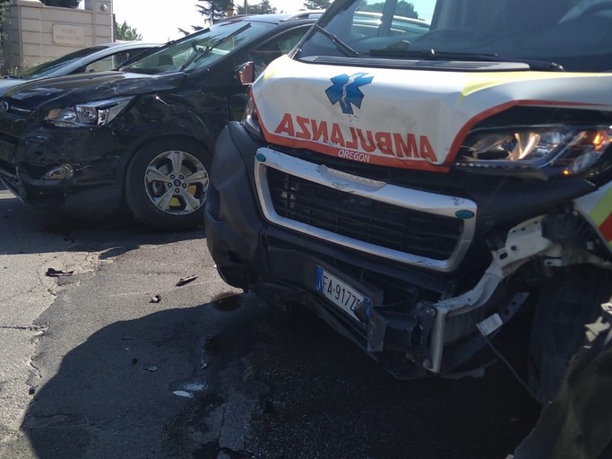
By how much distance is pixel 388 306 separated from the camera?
9.37ft

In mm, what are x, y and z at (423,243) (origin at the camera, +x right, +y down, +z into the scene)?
(502, 59, 2865)

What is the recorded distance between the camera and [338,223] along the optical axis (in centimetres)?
317

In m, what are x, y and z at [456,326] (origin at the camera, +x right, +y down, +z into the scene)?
(0.58, 0.38, 2.59)

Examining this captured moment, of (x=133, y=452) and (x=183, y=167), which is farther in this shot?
(x=183, y=167)

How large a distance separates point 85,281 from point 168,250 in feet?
3.00

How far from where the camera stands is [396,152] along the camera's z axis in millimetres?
2826

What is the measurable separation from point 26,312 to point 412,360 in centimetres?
287

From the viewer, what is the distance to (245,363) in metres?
3.87

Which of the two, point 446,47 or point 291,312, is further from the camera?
point 291,312

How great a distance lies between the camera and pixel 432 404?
137 inches

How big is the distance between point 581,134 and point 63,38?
21.8 metres

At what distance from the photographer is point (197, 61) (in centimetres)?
645

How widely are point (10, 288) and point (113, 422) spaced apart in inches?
81.1

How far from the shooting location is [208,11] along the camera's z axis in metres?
34.0

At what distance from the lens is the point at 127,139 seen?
5.86 m

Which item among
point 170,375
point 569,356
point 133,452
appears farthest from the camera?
point 170,375

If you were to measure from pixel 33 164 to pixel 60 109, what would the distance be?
52cm

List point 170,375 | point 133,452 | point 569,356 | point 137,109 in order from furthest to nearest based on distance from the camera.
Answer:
point 137,109 > point 170,375 > point 133,452 > point 569,356

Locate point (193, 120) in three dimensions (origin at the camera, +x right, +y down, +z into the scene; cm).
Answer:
(-102, -99, 608)

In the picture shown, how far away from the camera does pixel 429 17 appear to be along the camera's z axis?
3.94 m

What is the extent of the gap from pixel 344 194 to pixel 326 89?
49 centimetres

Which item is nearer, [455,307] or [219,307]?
[455,307]
